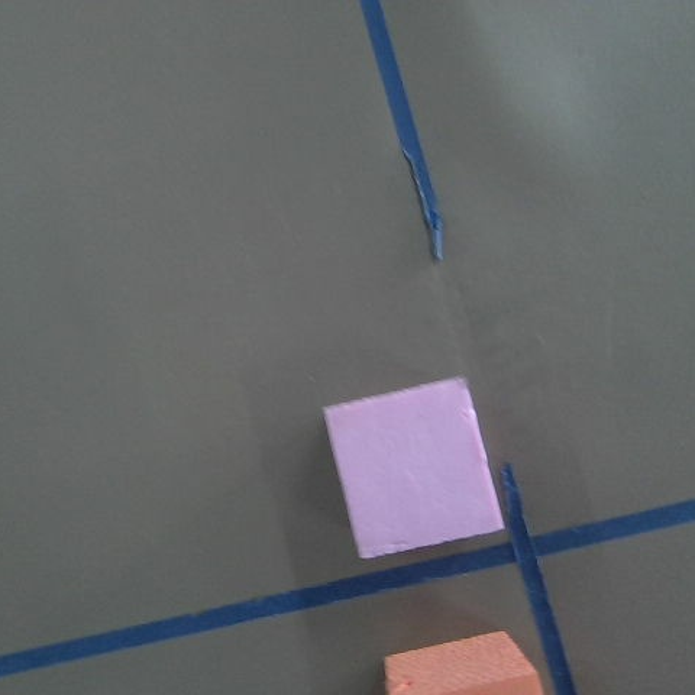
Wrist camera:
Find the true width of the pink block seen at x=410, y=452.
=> around 6.5 cm
